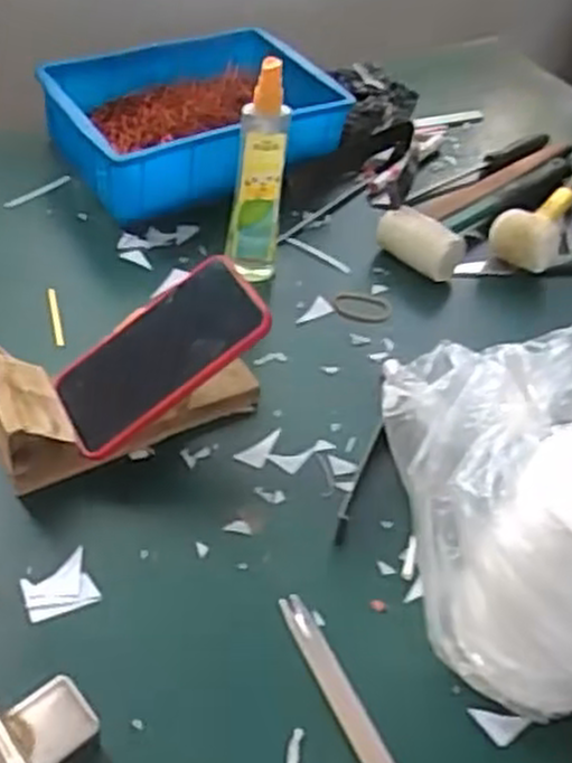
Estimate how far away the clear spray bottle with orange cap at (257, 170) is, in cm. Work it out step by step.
Edges: (270, 57), (247, 280)
Actual size ~ 19.3 cm
Size in pixels = sqrt((270 - 247)**2 + (280 - 57)**2) = 224 px
Focal length ~ 880 px
Distance from the camera = focal length * actual size / size in pixels = 880 * 19.3 / 224 = 75.8 cm
